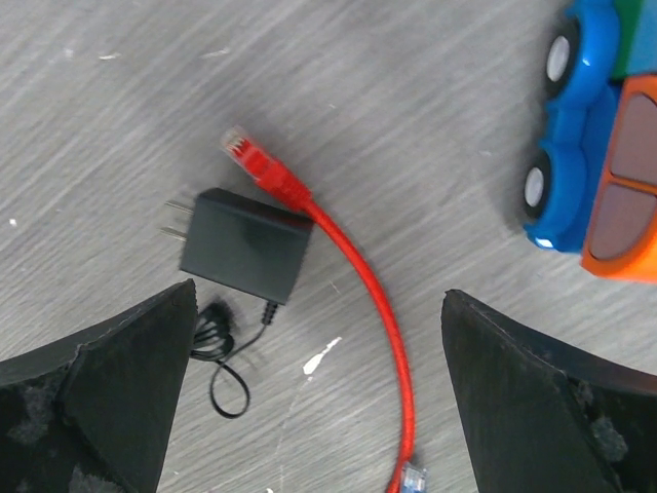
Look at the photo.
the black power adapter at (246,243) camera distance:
7.2 in
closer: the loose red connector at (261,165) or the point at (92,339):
the point at (92,339)
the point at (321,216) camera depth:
7.7 in
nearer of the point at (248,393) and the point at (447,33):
the point at (447,33)
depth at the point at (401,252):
7.9 in
